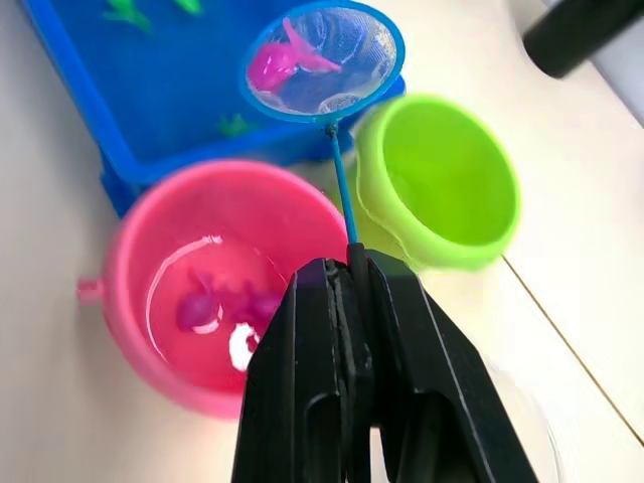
### i need the depth for the magenta-pink fish at (282, 60)
No need to be exact.
Approximately 19 centimetres.

### Estimate the distance from the camera to point (88, 203). No need to be exact.
Approximately 22 centimetres.

### depth of point (76, 169)
No need to be exact.
Approximately 23 centimetres.

